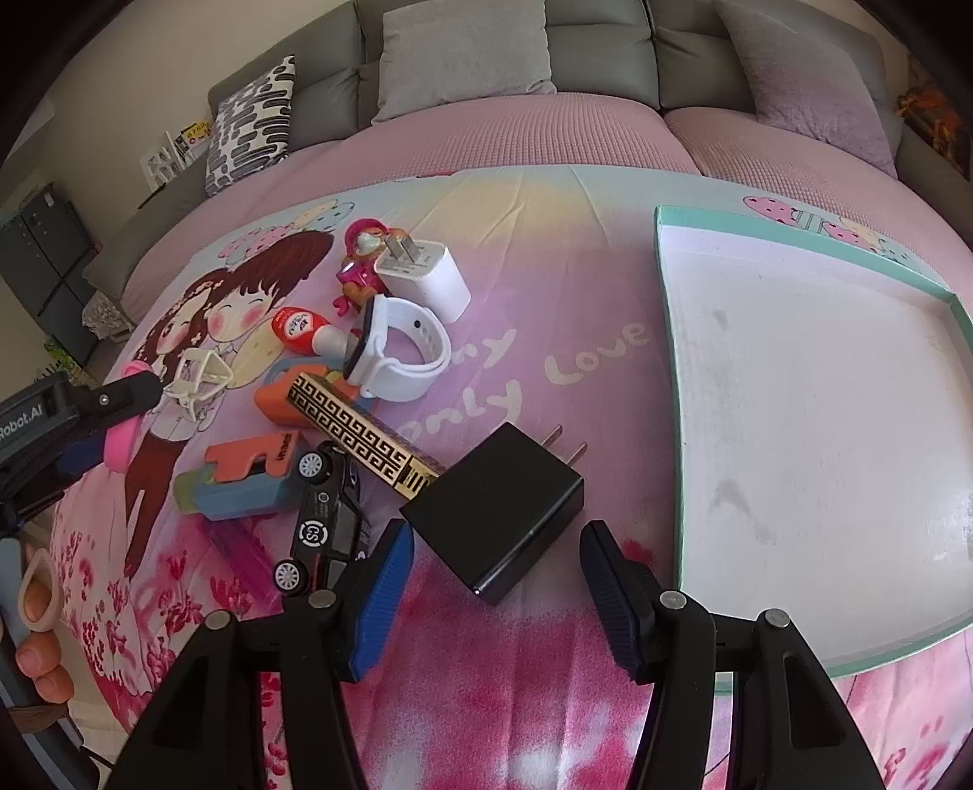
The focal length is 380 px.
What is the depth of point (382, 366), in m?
0.15
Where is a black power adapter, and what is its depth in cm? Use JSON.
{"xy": [508, 498], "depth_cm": 11.9}
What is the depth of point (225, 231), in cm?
53.5
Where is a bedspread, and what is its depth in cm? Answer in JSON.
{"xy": [515, 690], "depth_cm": 10.6}
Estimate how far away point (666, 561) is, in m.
0.12
